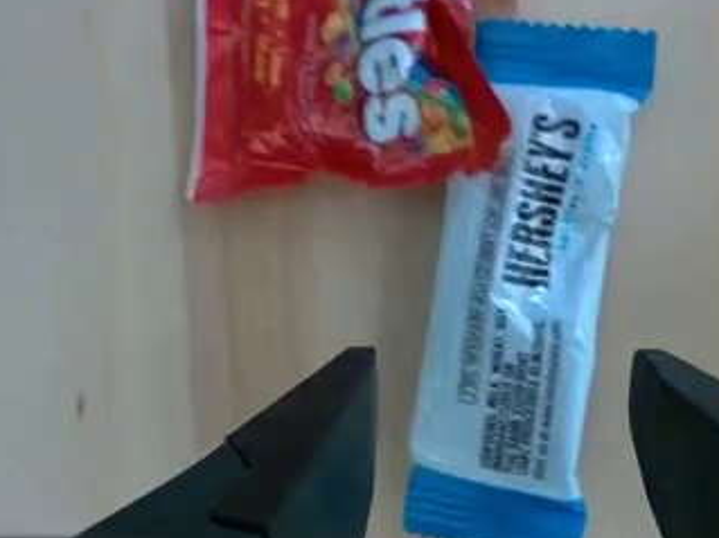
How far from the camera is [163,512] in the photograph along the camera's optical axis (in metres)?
0.06

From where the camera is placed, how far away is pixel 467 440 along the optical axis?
0.13 m

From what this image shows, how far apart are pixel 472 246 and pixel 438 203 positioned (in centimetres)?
1.5

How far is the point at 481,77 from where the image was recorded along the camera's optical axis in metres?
0.13

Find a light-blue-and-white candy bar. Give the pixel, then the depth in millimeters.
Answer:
[524, 305], 124 millimeters

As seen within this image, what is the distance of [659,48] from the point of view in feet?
0.42

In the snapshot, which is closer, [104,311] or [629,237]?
[629,237]

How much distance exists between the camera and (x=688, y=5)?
0.13 meters

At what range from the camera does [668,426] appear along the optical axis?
0.295ft

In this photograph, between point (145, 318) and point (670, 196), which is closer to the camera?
point (670, 196)

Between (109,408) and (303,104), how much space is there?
7.6 centimetres

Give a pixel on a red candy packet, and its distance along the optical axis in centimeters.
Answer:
[339,30], 13.6 centimeters

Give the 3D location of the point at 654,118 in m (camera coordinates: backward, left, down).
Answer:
(-0.128, -0.054, -0.028)

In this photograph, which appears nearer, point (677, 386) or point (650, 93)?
point (677, 386)

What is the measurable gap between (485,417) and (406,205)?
0.04 meters

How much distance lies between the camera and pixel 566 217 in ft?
0.41

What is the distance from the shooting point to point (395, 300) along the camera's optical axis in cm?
14.3

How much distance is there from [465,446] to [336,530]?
0.166ft

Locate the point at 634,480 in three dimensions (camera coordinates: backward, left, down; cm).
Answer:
(-12.6, -4.9, 3.8)
